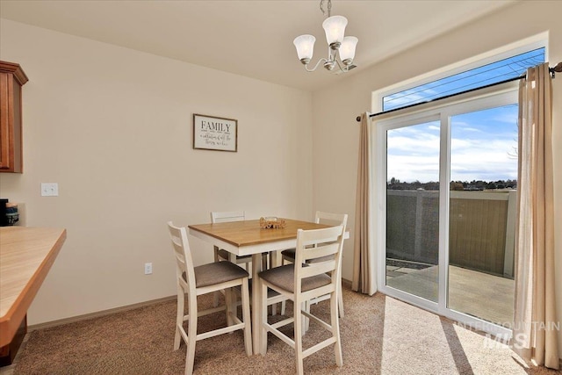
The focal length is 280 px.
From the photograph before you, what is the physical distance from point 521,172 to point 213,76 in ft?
10.1

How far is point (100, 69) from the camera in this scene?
2.69 m

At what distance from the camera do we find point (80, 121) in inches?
103

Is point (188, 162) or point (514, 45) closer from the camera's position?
point (514, 45)

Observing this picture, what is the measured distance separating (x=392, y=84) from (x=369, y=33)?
694 mm

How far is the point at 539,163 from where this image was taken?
1.90 meters

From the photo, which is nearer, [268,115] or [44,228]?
[44,228]

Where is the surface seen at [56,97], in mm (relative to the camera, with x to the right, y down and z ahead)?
(-2010, -802, 2504)

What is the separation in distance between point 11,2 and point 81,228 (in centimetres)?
186

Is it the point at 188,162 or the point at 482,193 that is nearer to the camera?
the point at 482,193

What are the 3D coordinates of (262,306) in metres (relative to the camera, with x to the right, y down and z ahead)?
(-0.13, 0.87, 2.04)

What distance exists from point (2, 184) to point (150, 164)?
1.15 m

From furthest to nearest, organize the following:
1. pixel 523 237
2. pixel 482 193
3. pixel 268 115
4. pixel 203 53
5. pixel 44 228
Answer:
1. pixel 268 115
2. pixel 203 53
3. pixel 482 193
4. pixel 523 237
5. pixel 44 228

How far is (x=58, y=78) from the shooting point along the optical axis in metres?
2.51

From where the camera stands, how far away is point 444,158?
2.61m

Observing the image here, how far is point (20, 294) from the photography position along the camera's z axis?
645 mm

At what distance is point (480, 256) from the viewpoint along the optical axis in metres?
2.43

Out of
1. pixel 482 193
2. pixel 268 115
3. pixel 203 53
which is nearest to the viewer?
pixel 482 193

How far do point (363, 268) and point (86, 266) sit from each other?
2.81 meters

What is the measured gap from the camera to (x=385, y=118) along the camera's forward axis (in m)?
3.06

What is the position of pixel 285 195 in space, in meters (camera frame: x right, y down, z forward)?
(0.07, 0.11, 3.94)

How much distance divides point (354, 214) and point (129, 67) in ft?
9.76

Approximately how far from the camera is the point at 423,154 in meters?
2.84
